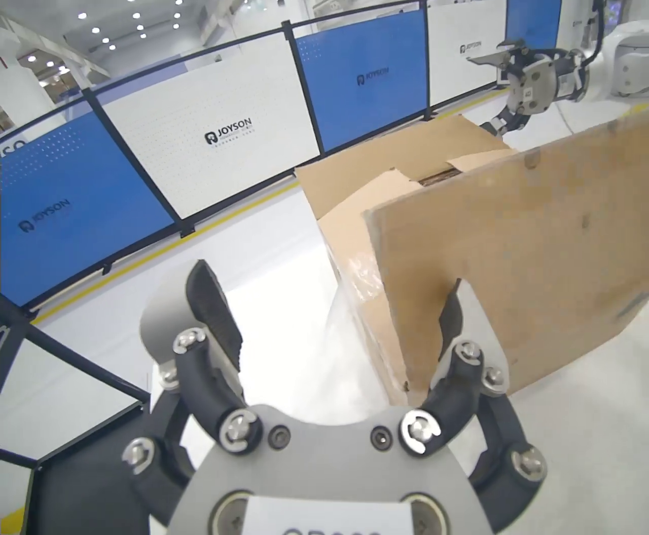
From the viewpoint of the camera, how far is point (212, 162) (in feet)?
6.555

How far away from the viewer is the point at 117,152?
1624 millimetres

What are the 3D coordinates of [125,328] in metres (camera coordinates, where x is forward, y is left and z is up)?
(1.430, 1.260, -0.370)

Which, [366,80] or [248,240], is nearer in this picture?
[248,240]

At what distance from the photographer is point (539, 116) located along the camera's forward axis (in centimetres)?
221.7

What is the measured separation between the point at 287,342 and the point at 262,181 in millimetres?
2212

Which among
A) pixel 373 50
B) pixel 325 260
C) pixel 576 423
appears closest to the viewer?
pixel 576 423

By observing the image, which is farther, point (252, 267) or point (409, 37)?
point (409, 37)

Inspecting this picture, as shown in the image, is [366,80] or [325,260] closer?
[325,260]

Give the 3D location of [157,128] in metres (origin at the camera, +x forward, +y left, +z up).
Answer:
(1.698, 1.269, 1.026)

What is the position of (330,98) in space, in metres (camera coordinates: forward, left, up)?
(2.213, 0.004, 1.585)

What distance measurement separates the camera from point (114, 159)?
163.4 cm

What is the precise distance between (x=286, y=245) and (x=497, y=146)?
1.401 m

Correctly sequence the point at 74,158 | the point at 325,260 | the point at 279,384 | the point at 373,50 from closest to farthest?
the point at 279,384 < the point at 325,260 < the point at 74,158 < the point at 373,50

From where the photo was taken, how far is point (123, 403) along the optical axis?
1.063 metres

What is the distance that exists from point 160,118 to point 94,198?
0.763 metres

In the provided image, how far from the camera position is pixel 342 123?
7.896ft

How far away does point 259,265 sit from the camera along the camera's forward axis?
1.559 m

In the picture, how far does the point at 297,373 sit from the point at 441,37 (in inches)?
136.59

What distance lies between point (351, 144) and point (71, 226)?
8.352ft

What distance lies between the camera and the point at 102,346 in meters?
1.359

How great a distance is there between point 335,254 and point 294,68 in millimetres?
2361

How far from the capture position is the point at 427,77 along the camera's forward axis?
2550 mm
